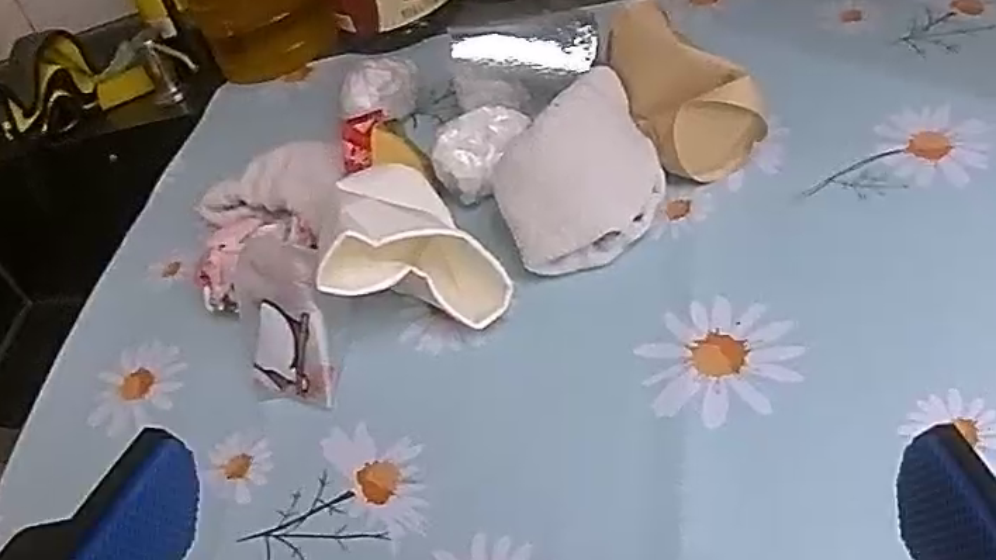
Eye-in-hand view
### Sorting the crushed white paper cup seen at (410, 255) and the brown paper cup seen at (699, 116) by pixel row counted from the top, largest first, which ends up first in the list: the brown paper cup seen at (699, 116) or the crushed white paper cup seen at (410, 255)?
the crushed white paper cup

### Taking image rows numbered from the bottom, is the row of the brown paper cup seen at (699, 116) minus the row of the crushed white paper cup seen at (410, 255) negative or positive?
positive

### Excluding the object nearer the right edge of the view, which one remains, the crushed white paper cup seen at (410, 255) or the brown paper cup seen at (699, 116)?
the crushed white paper cup

### A vertical partition drawn in the image halfway between the crushed white paper cup seen at (410, 255) and the brown paper cup seen at (699, 116) splits the picture in two. Which part holds the brown paper cup seen at (699, 116): right or left?
right

